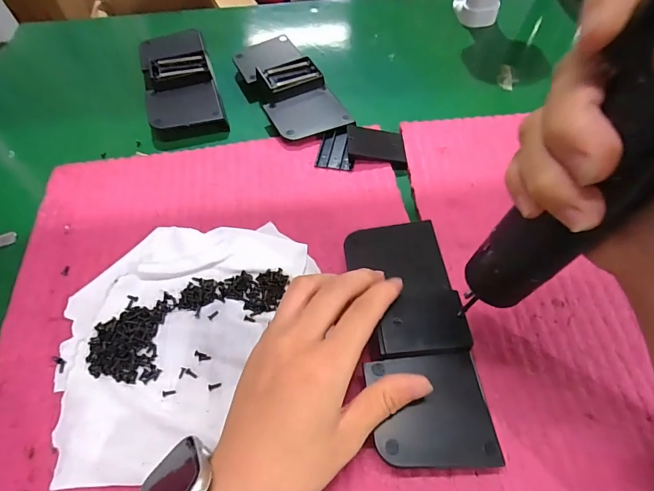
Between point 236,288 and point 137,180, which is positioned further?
point 137,180

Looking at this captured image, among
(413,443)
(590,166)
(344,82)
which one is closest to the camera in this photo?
(590,166)

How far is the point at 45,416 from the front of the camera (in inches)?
10.10

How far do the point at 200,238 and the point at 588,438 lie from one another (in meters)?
0.30

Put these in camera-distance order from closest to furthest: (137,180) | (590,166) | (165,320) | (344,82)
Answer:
(590,166)
(165,320)
(137,180)
(344,82)

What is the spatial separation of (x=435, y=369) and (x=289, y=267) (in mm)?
126

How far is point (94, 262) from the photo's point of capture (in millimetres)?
316

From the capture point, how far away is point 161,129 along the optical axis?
1.257 ft

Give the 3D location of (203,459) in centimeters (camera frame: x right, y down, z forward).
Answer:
(-6.1, 10.6, 19.7)

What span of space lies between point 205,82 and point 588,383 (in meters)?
0.42

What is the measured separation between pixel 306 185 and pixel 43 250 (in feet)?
0.73

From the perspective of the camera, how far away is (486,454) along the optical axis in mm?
222

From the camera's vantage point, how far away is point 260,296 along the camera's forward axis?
29.3 centimetres

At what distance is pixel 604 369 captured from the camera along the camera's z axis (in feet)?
0.87

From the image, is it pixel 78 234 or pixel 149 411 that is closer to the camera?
pixel 149 411

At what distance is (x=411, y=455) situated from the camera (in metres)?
0.22

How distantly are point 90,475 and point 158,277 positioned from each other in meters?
0.13

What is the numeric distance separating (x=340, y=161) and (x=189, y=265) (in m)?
0.16

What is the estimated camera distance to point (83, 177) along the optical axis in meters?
0.36

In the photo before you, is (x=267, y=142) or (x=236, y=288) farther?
(x=267, y=142)

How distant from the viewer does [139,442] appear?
0.24 metres

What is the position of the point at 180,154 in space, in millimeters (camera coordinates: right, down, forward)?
(-139, -86, 375)

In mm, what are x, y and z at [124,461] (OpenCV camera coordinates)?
(-123, 131, 242)
